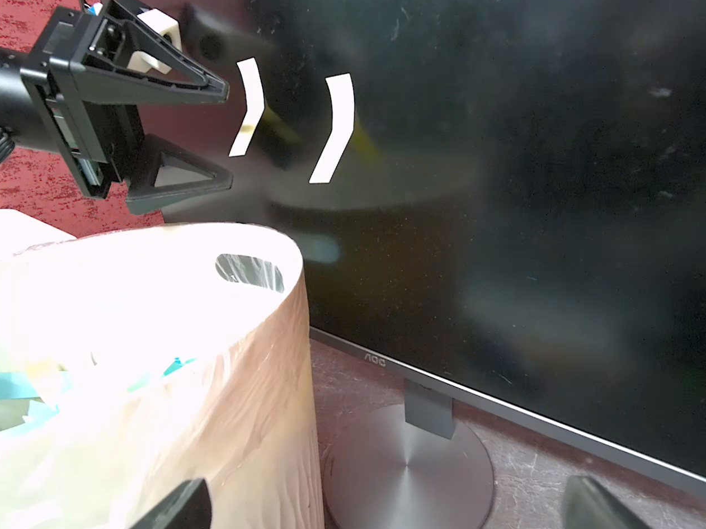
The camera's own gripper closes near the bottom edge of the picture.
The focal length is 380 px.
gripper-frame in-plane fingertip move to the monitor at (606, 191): 12 cm to the right, 4 cm up.
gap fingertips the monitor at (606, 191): 19 cm.
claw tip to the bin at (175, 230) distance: 33 cm.
